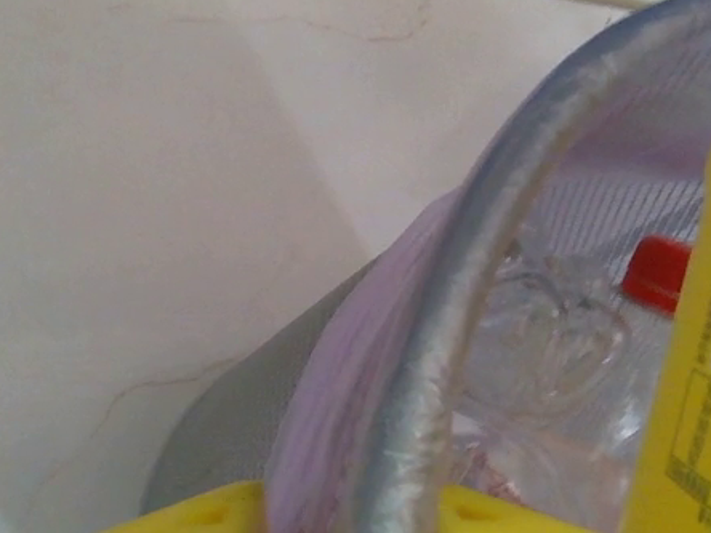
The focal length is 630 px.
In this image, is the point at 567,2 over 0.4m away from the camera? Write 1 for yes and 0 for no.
1
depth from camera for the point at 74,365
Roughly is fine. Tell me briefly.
The point at 74,365 lies at roughly 30cm from the camera.
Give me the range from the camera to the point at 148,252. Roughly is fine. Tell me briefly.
From where the picture was taken, the point at 148,252 is about 33cm away.
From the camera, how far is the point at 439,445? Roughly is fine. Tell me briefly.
The distance between the lens and the point at 439,445 is 7cm.
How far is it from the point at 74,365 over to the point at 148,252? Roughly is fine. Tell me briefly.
The actual distance between the point at 74,365 and the point at 148,252 is close to 7cm.
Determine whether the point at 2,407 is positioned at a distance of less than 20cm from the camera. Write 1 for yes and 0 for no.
0
